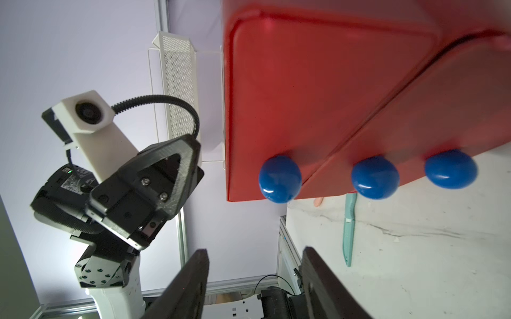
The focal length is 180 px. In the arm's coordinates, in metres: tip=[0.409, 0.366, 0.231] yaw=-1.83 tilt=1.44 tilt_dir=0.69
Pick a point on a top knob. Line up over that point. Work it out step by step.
Top knob: at (280, 178)
Going straight down, the gripper lands: right of the picture
Gap right in the picture: about -0.011 m
Gap up in the picture: about 0.040 m
Picture right, in the arm's axes = (cos(yaw), sin(yaw)) = (cos(-1.83), sin(-1.83)) = (-0.256, -0.967)
Picture up, in the arm's axes = (-sin(yaw), cos(yaw)) = (0.967, -0.256)
Move = gap right * picture right + gap up * picture up = -0.011 * (-0.256, -0.967) + 0.040 * (0.967, -0.256) = (0.041, 0.000) m
New position = tip + move = (0.409, 0.366) + (0.041, 0.000) = (0.450, 0.366) m
Length of the move = sqrt(0.041^2 + 0.000^2) = 0.041 m
Lined up to begin with (within 0.02 m)? 0.041 >= 0.02, so no
